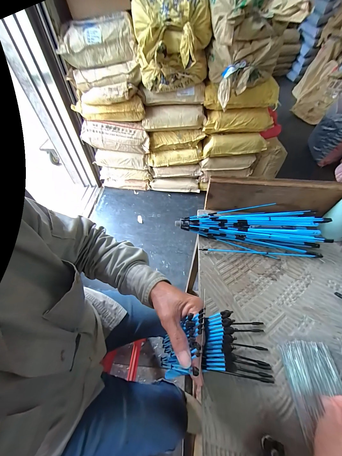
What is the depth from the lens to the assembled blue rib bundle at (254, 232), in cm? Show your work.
Edge pixels: (174, 224), (321, 232)
Actual size across the line of sight ≈ 33.0 cm
Apparent size = √((321 - 174)² + (232 - 224)²) = 147 px
Focal length ≈ 180 px
Distance from the camera = focal length · actual size / apparent size = 180 · 33.0 / 147 = 40.4 cm
